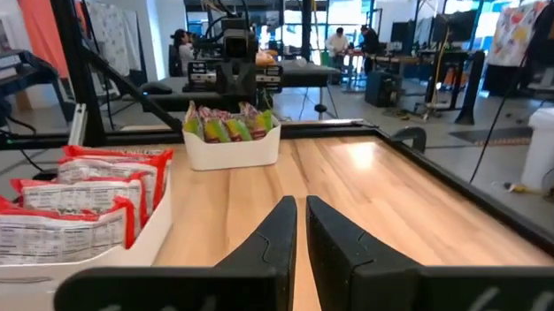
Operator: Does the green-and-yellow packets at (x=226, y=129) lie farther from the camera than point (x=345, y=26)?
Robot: No.
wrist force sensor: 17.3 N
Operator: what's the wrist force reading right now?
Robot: The wrist force sensor reads 17.3 N.
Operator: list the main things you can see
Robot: wooden table, white bins, packets, black gripper, robot equipment, people in background
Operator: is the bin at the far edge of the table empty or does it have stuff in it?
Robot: It has colorful packets in it.
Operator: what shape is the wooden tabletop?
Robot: It's a flat rectangle.
